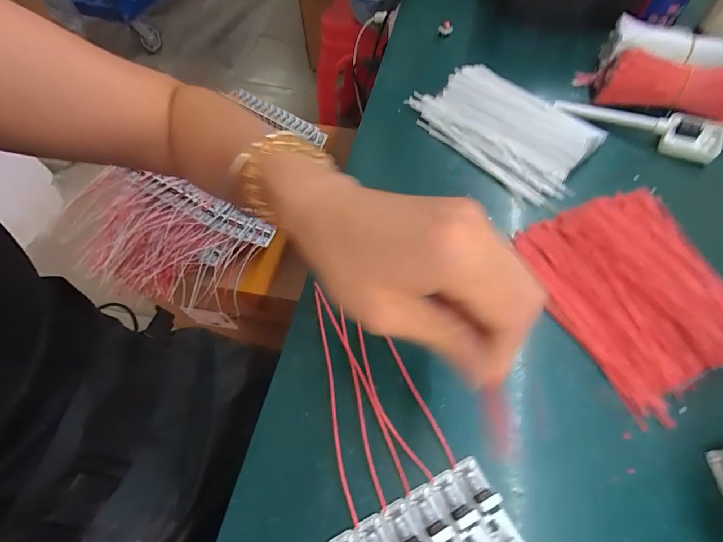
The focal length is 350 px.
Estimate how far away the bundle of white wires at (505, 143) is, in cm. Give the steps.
Edge pixels: (415, 91), (563, 197)
Physical size ≈ 17.2 cm
Size in pixels = √((563 - 415)² + (197 - 91)²) = 182 px
Depth = focal length × physical size / size in pixels = 350 × 17.2 / 182 = 33.1 cm
